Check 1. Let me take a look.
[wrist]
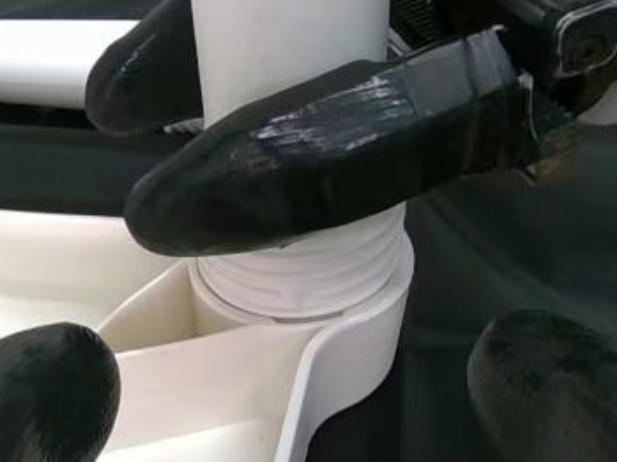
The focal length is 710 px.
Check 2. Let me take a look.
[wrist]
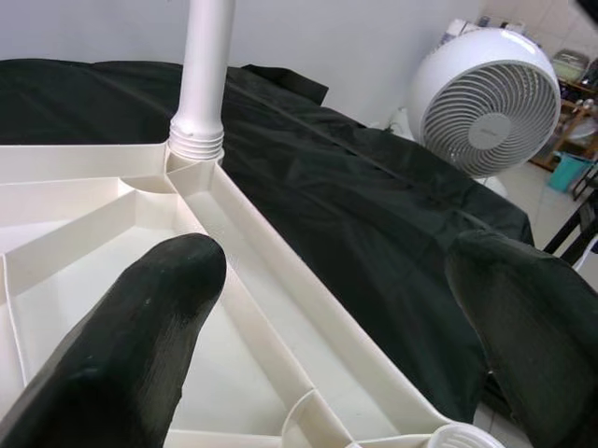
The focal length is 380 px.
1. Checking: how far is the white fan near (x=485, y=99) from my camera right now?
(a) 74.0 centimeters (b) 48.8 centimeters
a
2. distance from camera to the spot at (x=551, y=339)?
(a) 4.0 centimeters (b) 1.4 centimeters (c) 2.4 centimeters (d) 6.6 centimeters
d
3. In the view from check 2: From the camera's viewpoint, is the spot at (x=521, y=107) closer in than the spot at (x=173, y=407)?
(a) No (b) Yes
a
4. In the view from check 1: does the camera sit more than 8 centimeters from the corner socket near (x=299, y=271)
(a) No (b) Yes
b
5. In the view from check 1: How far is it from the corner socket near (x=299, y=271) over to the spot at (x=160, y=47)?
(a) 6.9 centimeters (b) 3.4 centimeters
a
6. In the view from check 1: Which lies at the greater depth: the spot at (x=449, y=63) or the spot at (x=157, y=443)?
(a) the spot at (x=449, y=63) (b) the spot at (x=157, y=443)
b
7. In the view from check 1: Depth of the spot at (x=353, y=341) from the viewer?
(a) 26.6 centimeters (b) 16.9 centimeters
b
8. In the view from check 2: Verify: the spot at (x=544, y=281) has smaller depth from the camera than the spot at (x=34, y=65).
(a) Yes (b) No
a
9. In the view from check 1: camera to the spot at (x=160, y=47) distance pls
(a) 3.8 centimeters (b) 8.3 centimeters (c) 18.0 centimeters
c
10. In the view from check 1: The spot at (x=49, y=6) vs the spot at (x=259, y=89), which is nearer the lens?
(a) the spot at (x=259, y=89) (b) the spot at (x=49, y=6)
a
